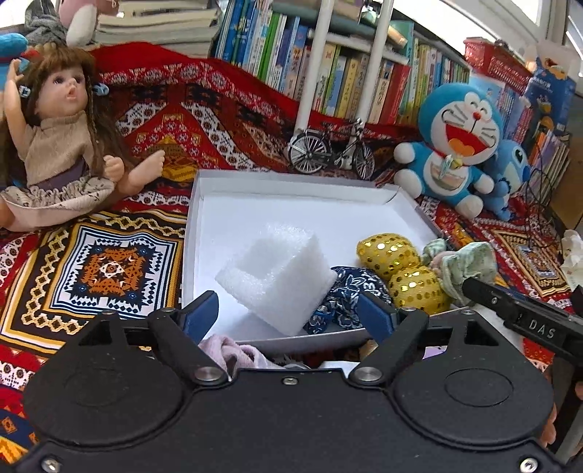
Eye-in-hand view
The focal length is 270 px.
Prompt: What's the distance from my viewpoint to the red patterned cloth at pixel (109, 262)?
Response: It's 8.3 inches away.

Prompt: What's the distance from my viewpoint to the surface at (461, 348)?
Response: It's 2.5 inches away.

Prompt: What's the distance from my viewpoint to the surface at (209, 276)?
Response: It's 9.1 inches away.

Prompt: What's the distance from my viewpoint to the surface at (95, 136)?
Response: It's 9.1 inches away.

Prompt: What's the distance from my viewpoint to the surface at (516, 277)?
Response: It's 13.1 inches away.

